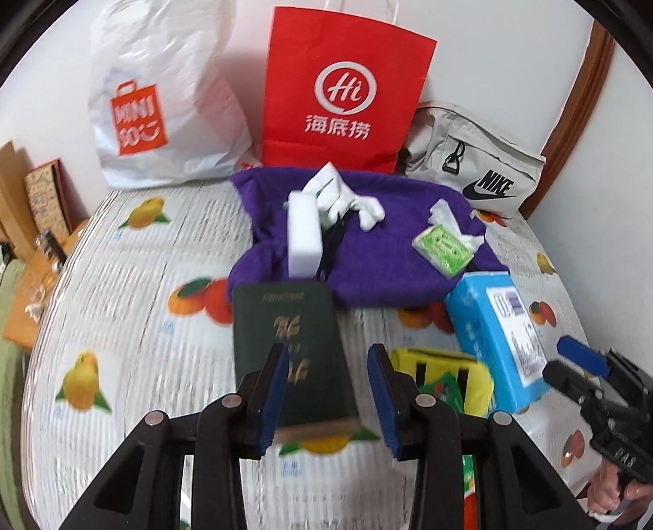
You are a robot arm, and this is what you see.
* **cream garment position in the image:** no cream garment in view
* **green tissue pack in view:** yes
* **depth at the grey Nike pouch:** 41 cm
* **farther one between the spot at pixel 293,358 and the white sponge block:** the white sponge block
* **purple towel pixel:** 366,261
